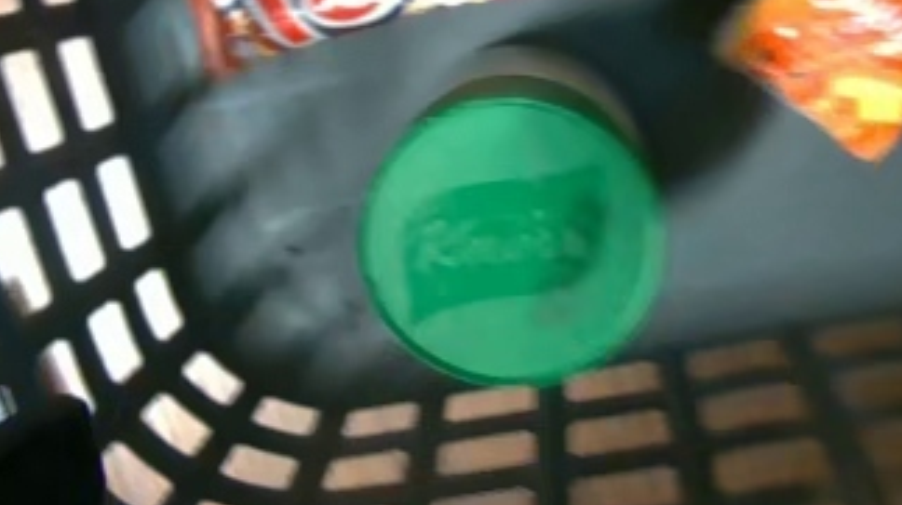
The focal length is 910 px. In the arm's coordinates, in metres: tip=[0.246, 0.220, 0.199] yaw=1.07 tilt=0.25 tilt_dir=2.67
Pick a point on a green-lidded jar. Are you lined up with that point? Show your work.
Green-lidded jar: pixel (512, 221)
Where the gripper would land: (522, 198)
Offset right in the image ≈ -0.003 m
Offset up in the image ≈ -0.005 m
Image right, in the arm's axes = (cos(yaw), sin(yaw)) = (cos(1.07), sin(1.07)) = (0.480, 0.877)
Image up, in the arm's axes = (-sin(yaw), cos(yaw)) = (-0.877, 0.480)
Move = offset right · image right + offset up · image up = -0.003 · (0.480, 0.877) + (-0.005) · (-0.877, 0.480) = (0.003, -0.005) m
New position = tip + move = (0.246, 0.220) + (0.003, -0.005) = (0.249, 0.215) m
Distance to move = √(0.003² + (-0.005)²) = 0.006 m
Lined up (within 0.02 m)? 0.006 < 0.02, so yes
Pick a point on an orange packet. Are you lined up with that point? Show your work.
Orange packet: pixel (847, 34)
Where the gripper would land: (522, 198)
Offset right in the image ≈ 0.083 m
Offset up in the image ≈ 0.029 m
Image right, in the arm's axes = (cos(yaw), sin(yaw)) = (cos(1.07), sin(1.07)) = (0.480, 0.877)
Image up, in the arm's axes = (-sin(yaw), cos(yaw)) = (-0.877, 0.480)
Move = offset right · image right + offset up · image up = 0.083 · (0.480, 0.877) + 0.029 · (-0.877, 0.480) = (0.014, 0.087) m
New position = tip + move = (0.246, 0.220) + (0.014, 0.087) = (0.260, 0.307) m
Distance to move = √(0.014² + 0.087²) = 0.088 m
Lined up (within 0.02 m)? 0.088 ≥ 0.02, so no
